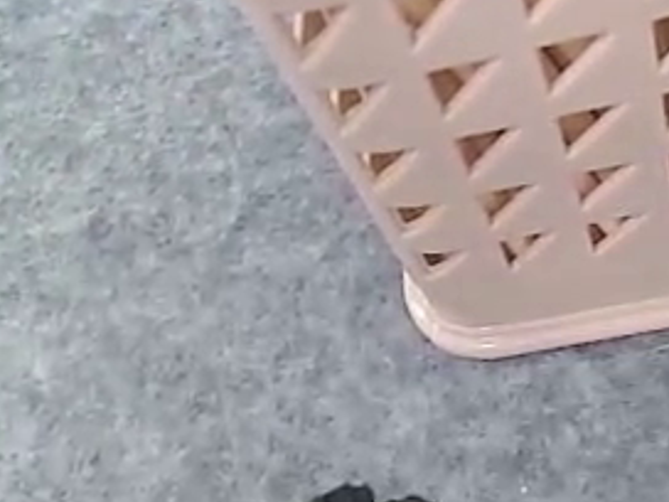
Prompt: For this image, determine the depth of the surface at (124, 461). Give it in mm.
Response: 241

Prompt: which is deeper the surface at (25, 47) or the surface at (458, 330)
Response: surface at (25, 47)

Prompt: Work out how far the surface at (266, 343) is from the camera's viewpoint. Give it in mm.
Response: 244

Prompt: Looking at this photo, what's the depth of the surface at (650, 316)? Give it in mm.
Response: 211

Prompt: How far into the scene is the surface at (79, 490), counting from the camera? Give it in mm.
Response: 241

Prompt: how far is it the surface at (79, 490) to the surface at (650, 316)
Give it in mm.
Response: 125

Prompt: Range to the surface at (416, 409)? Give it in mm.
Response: 223

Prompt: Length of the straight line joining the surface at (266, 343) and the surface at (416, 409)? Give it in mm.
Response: 40

